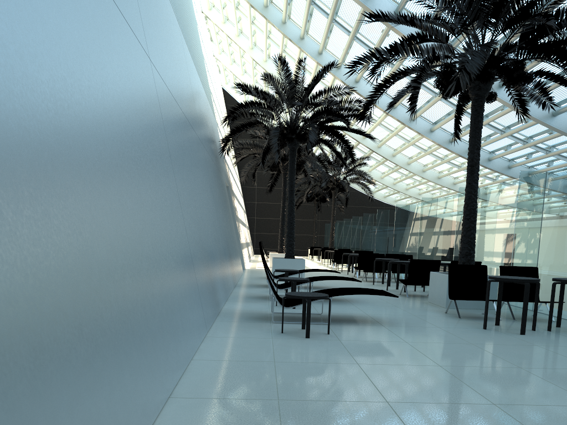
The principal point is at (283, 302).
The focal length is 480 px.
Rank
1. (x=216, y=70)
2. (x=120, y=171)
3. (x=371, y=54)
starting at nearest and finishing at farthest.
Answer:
(x=120, y=171)
(x=371, y=54)
(x=216, y=70)

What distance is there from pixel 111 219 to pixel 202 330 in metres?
2.85

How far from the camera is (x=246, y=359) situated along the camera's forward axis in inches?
187

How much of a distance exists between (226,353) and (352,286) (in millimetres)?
8644

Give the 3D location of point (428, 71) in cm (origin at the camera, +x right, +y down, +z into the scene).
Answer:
(258, -413, 862)

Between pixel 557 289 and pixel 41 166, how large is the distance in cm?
883

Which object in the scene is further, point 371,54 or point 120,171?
point 371,54

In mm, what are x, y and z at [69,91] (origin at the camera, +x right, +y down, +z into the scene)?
(-1175, -1161, 2651)

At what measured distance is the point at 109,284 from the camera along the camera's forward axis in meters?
2.71

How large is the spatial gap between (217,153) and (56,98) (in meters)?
13.7

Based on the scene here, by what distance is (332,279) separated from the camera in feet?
31.4

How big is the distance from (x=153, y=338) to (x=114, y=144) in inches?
54.4

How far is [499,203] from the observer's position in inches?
427

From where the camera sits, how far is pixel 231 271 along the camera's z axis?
468 inches

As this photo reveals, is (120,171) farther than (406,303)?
No

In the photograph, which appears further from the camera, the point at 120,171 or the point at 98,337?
the point at 120,171

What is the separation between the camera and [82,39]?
308 centimetres

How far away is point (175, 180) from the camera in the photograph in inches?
228

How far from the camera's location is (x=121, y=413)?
8.23ft

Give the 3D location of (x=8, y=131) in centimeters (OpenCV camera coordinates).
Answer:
(-106, -66, 187)

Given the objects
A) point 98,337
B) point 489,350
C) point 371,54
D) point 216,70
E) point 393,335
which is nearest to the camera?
point 98,337

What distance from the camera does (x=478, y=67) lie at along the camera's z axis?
303 inches

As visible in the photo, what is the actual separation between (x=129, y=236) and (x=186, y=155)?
4374mm
